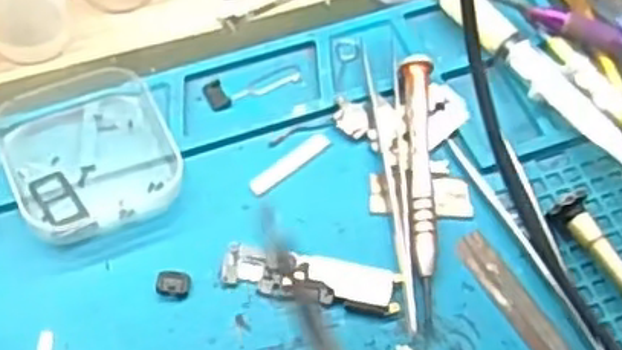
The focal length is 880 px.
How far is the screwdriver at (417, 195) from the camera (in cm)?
33.8
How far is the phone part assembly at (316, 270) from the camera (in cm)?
32.6
